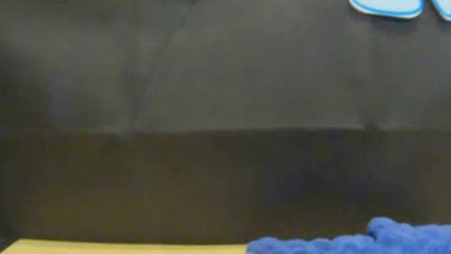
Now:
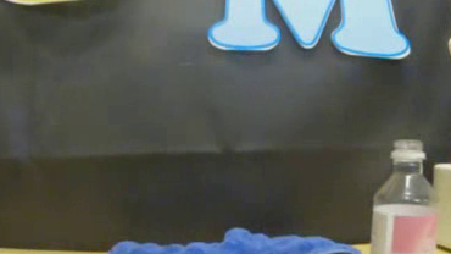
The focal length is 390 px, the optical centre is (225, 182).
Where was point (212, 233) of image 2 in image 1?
[352, 225]
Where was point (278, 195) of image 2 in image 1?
[417, 181]
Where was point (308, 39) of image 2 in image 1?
[450, 10]
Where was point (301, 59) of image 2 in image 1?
[440, 31]
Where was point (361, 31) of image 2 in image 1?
out of view
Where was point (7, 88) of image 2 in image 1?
[99, 46]
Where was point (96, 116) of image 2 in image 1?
[219, 83]
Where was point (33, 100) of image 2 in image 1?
[134, 61]
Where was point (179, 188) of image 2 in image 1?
[316, 171]
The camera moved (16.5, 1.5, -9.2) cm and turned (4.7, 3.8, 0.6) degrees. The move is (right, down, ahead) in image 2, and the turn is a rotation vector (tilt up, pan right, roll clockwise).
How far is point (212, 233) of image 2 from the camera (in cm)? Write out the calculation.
In image 1: (352, 225)
Lens distortion: too large to triangulate
Depth ≈ 65.0 cm
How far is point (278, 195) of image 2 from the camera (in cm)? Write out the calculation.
In image 1: (417, 181)
Lens distortion: too large to triangulate
Depth ≈ 65.0 cm
